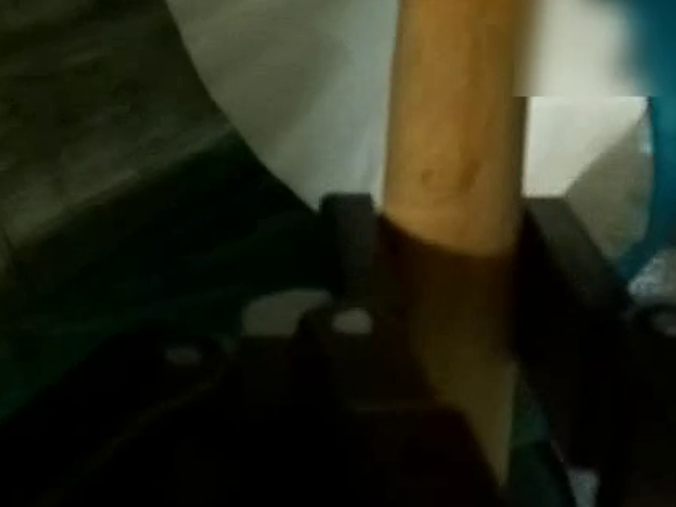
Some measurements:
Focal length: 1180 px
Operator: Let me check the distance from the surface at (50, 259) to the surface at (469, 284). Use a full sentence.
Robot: In the real scene, the surface at (50, 259) and the surface at (469, 284) are separated by 20.2 centimeters, point to point.
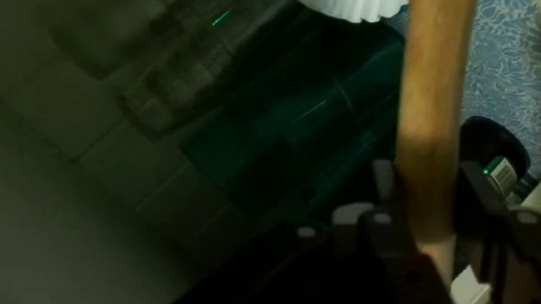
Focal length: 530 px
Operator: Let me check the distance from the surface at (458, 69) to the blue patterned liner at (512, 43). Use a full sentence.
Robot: In the real scene, the surface at (458, 69) and the blue patterned liner at (512, 43) are separated by 22.2 centimeters, point to point.
